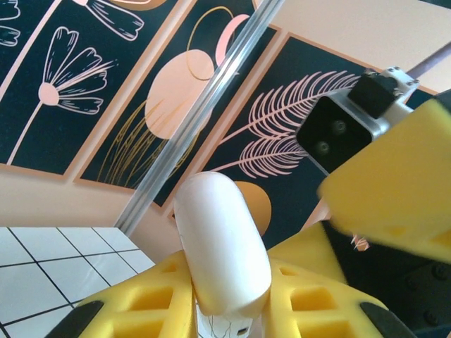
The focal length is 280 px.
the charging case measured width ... 0.020 meters
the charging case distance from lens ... 0.067 meters
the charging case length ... 0.040 meters
